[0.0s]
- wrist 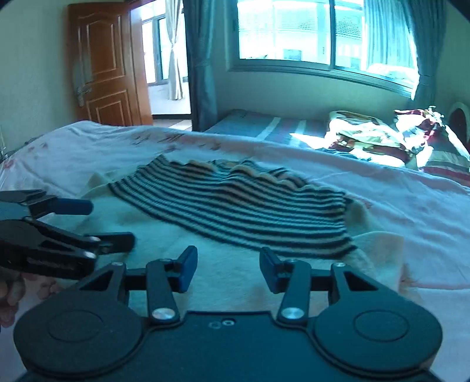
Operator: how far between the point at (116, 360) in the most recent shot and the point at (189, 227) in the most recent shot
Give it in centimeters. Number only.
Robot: 18.5
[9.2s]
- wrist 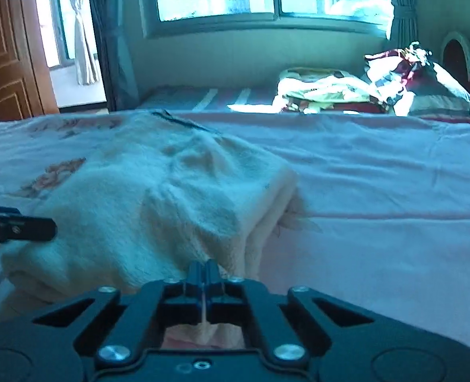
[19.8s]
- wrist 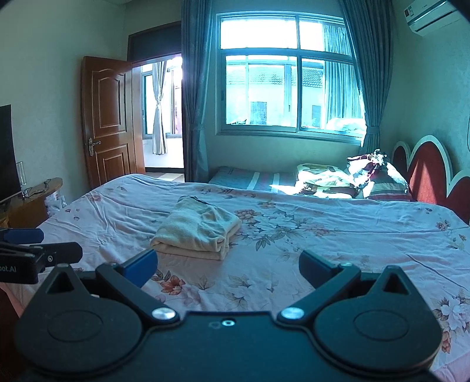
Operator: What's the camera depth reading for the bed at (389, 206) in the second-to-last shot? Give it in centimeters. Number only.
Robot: 27.6
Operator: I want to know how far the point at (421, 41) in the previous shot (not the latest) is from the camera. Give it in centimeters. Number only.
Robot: 145.5
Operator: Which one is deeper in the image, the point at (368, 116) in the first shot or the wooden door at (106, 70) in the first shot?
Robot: wooden door at (106, 70) in the first shot
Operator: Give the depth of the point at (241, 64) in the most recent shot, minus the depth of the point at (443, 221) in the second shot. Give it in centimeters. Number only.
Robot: 187.8
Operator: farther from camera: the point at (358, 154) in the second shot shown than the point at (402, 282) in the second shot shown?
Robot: Yes
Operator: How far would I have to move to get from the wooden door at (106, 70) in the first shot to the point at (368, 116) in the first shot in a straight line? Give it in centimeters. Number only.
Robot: 245.4
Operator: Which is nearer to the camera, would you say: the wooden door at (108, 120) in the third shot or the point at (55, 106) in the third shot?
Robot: point at (55, 106) in the third shot
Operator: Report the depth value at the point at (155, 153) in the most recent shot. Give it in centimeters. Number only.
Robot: 409.2
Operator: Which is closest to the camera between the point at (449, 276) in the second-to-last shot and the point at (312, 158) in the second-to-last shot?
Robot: point at (449, 276) in the second-to-last shot
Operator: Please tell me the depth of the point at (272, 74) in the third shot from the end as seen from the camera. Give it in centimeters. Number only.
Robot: 156.5
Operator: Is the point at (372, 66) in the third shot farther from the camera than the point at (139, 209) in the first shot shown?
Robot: Yes
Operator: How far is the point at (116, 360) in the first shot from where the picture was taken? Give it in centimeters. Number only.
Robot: 3.7
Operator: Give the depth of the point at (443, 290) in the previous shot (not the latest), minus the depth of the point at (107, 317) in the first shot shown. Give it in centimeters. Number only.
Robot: 13.3
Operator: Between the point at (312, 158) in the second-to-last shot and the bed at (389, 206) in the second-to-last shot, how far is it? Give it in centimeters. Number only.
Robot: 12.1
